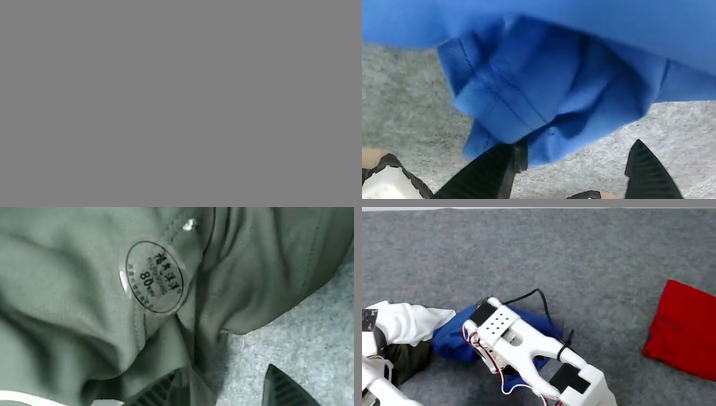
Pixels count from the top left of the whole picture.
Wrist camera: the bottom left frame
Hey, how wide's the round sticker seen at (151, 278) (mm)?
About 21 millimetres
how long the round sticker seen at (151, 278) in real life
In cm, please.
About 3.4 centimetres
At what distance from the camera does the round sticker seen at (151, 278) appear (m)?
About 0.127 metres
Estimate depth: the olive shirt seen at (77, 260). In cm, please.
About 12.2 centimetres
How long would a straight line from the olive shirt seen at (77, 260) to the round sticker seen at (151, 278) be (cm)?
About 2.9 centimetres
